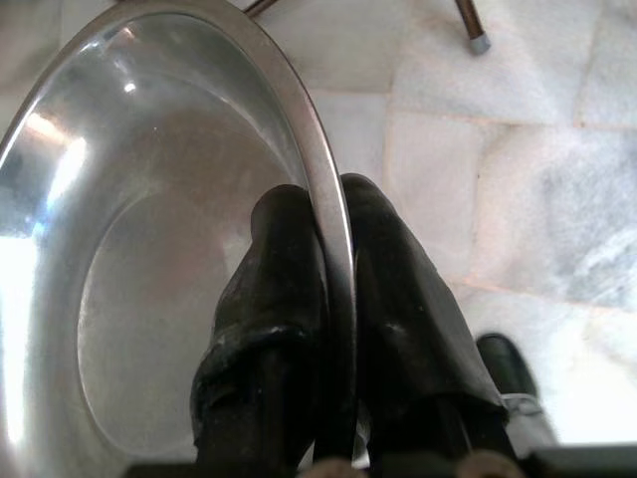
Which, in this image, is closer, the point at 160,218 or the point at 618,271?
the point at 160,218

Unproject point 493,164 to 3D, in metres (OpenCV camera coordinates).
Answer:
(0.262, -0.099, 0.598)

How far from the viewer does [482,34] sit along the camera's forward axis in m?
0.590

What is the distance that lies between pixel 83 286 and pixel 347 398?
5.84 inches

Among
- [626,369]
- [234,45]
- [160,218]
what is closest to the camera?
[234,45]

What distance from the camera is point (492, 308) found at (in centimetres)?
58.6

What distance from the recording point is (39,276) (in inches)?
6.71

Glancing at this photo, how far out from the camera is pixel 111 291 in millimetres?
160

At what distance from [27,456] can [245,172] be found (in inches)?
5.42

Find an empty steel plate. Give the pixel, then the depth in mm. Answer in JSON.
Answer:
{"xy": [149, 249], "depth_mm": 151}

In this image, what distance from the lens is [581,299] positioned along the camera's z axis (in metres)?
0.546

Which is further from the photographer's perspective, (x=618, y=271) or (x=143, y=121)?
(x=618, y=271)

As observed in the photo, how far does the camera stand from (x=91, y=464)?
0.144m

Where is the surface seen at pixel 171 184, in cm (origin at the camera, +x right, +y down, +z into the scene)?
(-5.5, -1.7, 14.8)

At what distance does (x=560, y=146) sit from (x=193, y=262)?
594 millimetres

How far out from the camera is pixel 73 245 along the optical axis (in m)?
0.171

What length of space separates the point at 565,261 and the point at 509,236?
0.080 meters

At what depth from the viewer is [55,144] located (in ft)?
0.542
